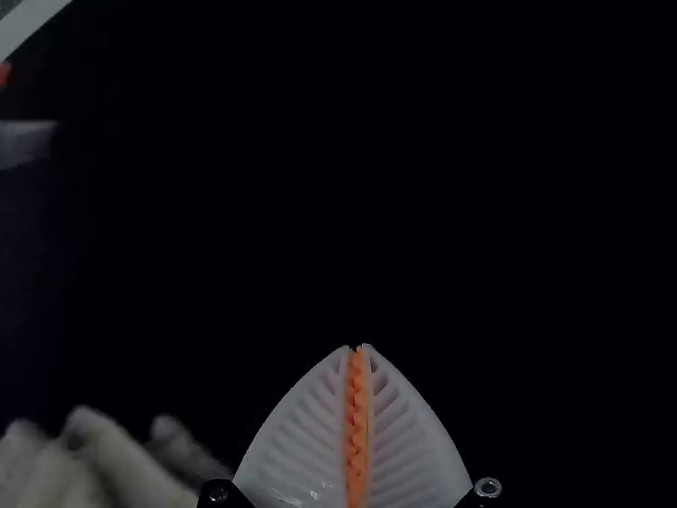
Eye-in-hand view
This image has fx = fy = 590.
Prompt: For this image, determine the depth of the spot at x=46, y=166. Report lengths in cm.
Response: Maybe 33.8 cm.

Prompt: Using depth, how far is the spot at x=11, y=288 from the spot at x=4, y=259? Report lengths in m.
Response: Best guess: 0.026 m.

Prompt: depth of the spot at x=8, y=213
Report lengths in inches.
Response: 12.8 in, roughly.

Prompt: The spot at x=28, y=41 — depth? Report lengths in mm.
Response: It's roughly 459 mm from the lens.

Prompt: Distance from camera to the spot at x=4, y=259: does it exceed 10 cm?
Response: Yes.

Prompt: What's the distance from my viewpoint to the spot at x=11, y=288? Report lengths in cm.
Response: 28.9 cm or so.

